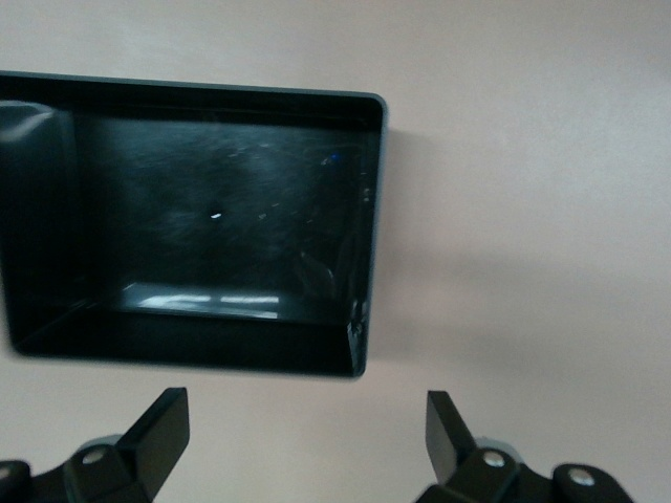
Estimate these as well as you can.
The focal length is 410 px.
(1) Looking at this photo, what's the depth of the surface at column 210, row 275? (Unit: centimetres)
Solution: The depth is 44.4 centimetres.
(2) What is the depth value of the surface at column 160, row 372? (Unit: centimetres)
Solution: That's 47.6 centimetres.
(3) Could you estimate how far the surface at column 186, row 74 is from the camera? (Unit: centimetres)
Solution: About 39.4 centimetres.
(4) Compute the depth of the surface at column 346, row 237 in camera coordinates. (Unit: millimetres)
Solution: It's 429 millimetres away.
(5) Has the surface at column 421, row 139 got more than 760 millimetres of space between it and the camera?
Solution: No
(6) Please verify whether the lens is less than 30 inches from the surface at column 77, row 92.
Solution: Yes
